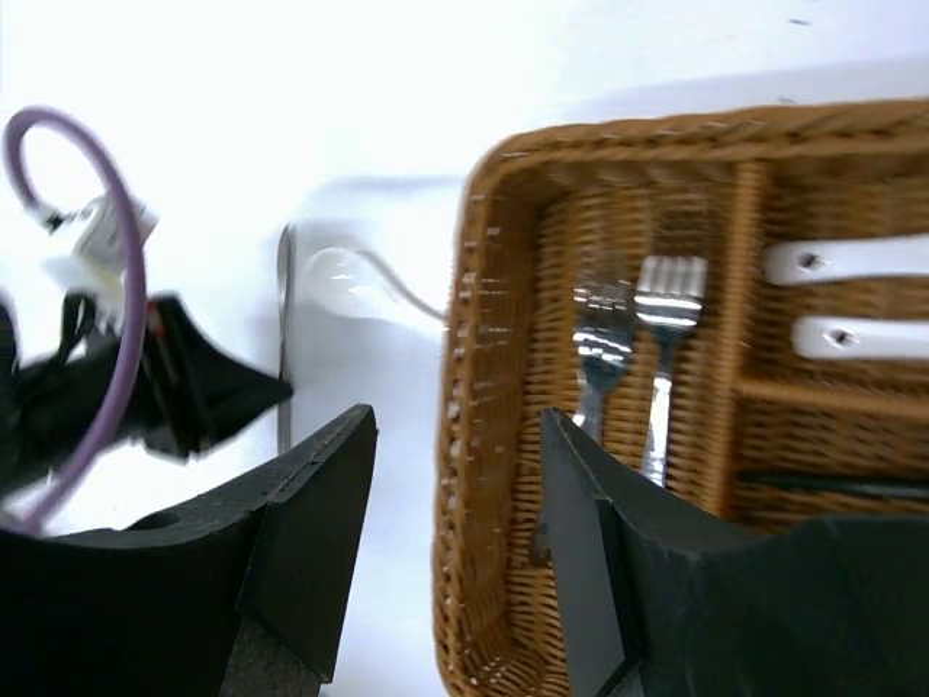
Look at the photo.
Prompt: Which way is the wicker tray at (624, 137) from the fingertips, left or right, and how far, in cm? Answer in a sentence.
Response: I need to move sideways to line up with the wicker tray at (624, 137), and the move is 6.6 centimeters right.

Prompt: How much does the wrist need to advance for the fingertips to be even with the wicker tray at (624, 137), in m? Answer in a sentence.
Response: In the gripper's forward direction, the gap from the tips to the wicker tray at (624, 137) measures 0.134 meters.

